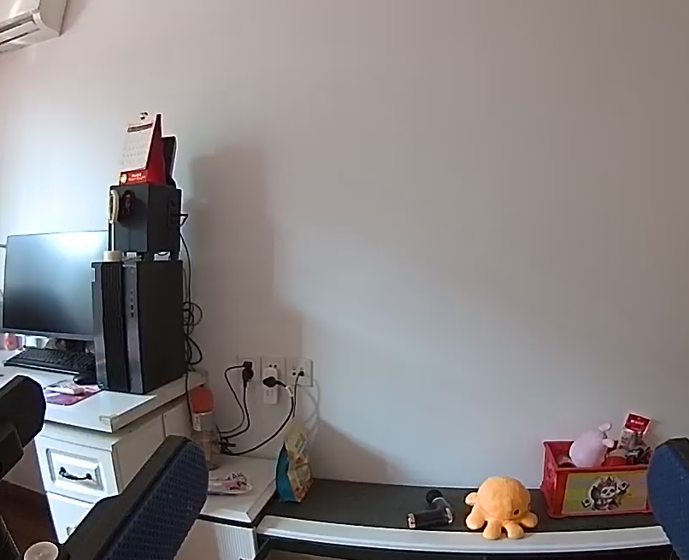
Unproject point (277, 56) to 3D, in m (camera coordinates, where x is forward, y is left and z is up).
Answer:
(1.657, 0.244, 0.748)

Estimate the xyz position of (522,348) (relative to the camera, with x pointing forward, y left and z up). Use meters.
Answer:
(1.518, -0.534, -0.207)

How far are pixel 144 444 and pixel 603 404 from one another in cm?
136.3

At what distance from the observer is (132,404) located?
4.307 feet

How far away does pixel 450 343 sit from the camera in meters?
1.560

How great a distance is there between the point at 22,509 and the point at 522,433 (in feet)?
6.923

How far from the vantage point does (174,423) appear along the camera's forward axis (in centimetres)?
150.0

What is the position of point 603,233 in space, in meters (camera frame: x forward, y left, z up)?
(1.464, -0.781, 0.146)

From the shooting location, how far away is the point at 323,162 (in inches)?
64.10

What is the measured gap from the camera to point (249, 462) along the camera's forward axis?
5.272 ft

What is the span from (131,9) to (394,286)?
1506 mm

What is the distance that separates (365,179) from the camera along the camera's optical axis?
63.13 inches

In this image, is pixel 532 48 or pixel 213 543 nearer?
pixel 213 543

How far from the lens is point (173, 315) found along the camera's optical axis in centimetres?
158.0

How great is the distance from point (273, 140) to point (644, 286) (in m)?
1.265

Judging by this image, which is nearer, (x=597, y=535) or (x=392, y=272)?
(x=597, y=535)

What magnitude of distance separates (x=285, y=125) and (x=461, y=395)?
101.8 centimetres

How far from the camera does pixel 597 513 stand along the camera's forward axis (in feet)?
4.178

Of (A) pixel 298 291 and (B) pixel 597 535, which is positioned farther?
(A) pixel 298 291

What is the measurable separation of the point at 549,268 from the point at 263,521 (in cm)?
111.0

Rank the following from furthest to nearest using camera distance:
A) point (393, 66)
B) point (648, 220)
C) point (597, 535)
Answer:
point (393, 66) → point (648, 220) → point (597, 535)

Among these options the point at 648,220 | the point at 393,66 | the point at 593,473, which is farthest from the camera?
the point at 393,66

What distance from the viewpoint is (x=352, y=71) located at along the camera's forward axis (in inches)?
63.30
